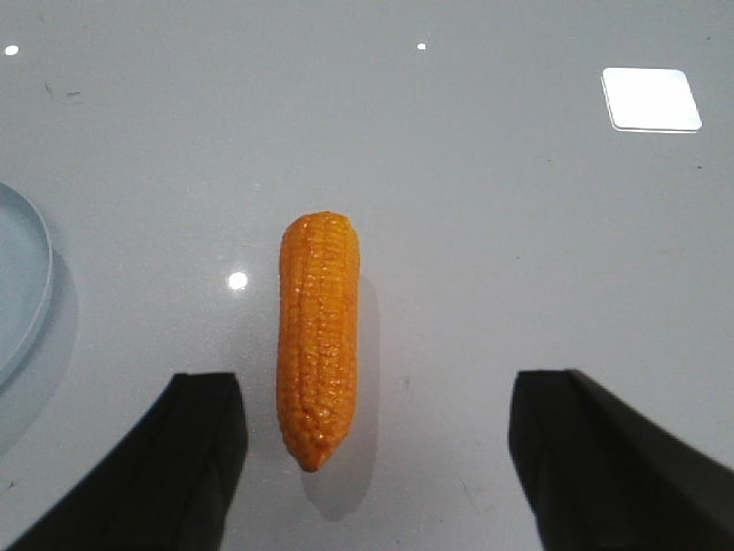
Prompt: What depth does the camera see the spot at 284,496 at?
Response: around 27.3 cm

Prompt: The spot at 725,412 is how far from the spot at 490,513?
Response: around 13.6 cm

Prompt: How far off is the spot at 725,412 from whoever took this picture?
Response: around 29.5 cm

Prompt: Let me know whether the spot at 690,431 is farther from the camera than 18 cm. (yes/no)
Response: yes

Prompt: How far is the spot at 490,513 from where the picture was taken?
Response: around 26.9 cm

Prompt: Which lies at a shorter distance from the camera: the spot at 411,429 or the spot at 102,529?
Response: the spot at 102,529

